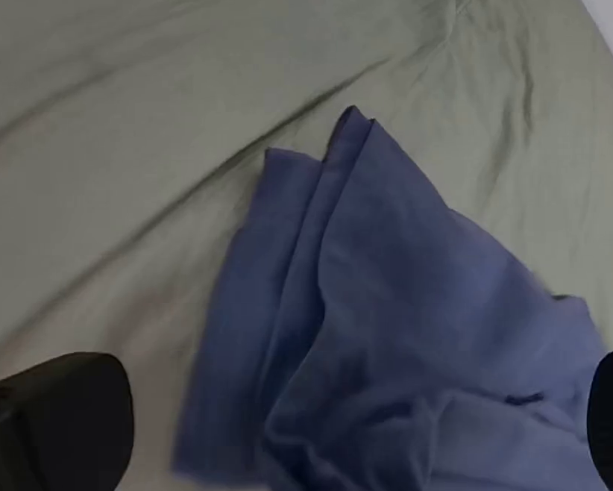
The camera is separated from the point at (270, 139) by 0.178 m.
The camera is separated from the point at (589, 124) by 0.489 m.
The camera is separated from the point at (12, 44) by 0.118 m.
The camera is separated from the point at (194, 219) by 0.151 m.
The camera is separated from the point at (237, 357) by 0.150 m.
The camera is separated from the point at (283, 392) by 0.156 m.
